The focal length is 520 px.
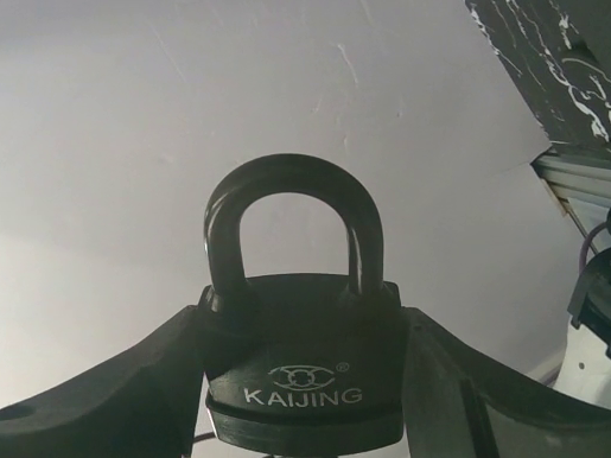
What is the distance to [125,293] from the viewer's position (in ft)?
2.409

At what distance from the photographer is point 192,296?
0.741m

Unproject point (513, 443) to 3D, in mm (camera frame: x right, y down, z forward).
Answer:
(26, 27, 62)

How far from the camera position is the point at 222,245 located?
0.421ft

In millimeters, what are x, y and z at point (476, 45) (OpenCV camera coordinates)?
(228, -243, 690)

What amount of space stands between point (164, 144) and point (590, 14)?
20.02 inches

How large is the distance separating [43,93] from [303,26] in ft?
1.138

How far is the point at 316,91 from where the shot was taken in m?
0.693

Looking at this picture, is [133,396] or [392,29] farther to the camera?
[392,29]

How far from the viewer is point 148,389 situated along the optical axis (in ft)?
0.296

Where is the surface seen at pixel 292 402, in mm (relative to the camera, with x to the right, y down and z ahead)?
(-3, 45, 131)

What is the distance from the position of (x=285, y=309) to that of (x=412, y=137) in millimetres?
615

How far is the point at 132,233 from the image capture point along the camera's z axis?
716 millimetres

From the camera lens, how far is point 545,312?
0.781 metres

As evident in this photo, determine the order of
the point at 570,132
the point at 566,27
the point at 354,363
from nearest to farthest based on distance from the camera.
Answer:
the point at 354,363, the point at 566,27, the point at 570,132

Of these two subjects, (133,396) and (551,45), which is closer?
(133,396)

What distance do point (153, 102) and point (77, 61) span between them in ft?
0.347

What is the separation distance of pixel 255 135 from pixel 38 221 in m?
0.320

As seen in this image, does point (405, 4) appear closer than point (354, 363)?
No

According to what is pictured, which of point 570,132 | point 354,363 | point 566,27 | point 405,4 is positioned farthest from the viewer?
point 405,4

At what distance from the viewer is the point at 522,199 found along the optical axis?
74.1 centimetres

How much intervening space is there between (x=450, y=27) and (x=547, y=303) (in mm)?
429

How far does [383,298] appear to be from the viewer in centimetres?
13.5
